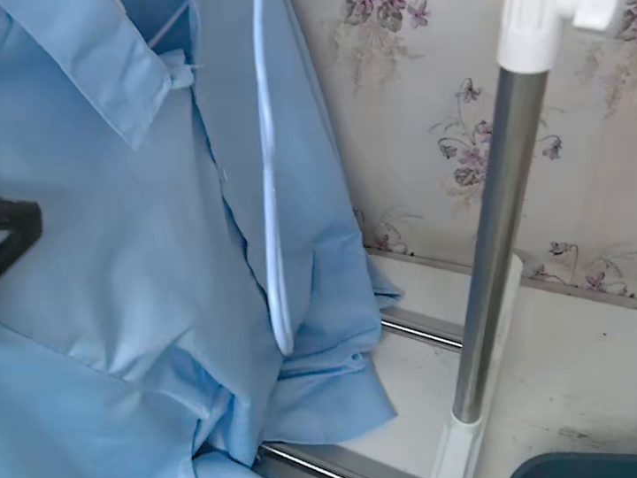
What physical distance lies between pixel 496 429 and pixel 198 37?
41.6 centimetres

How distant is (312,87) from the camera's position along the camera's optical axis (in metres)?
0.547

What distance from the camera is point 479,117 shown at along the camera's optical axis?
0.620m

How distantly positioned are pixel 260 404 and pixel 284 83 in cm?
25.6

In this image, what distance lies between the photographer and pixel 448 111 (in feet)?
2.045

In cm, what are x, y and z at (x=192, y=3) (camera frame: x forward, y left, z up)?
(36.0, 7.9, 13.5)

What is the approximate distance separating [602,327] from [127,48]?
54.2 cm

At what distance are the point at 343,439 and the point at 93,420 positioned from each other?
273 mm

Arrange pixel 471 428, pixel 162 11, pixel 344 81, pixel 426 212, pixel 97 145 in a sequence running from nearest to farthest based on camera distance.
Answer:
pixel 97 145 → pixel 162 11 → pixel 471 428 → pixel 344 81 → pixel 426 212

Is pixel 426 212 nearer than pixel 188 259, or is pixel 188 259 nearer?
pixel 188 259

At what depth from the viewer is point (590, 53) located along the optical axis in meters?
0.554

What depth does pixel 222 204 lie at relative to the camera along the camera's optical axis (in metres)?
0.448

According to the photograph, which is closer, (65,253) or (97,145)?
(65,253)

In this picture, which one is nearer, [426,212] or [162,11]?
[162,11]

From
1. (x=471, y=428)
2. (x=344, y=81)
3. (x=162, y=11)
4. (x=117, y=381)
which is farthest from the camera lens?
(x=344, y=81)

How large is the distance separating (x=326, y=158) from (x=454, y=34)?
0.158 meters

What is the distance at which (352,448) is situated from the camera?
556mm

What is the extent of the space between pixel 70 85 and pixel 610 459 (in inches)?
18.26

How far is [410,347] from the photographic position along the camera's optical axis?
0.628 m

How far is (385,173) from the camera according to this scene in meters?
0.690

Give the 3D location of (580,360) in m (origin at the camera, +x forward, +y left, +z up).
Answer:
(0.615, -0.248, -0.110)

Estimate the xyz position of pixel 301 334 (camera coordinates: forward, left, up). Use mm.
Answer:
(609, 21, -90)

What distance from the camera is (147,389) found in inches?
14.41
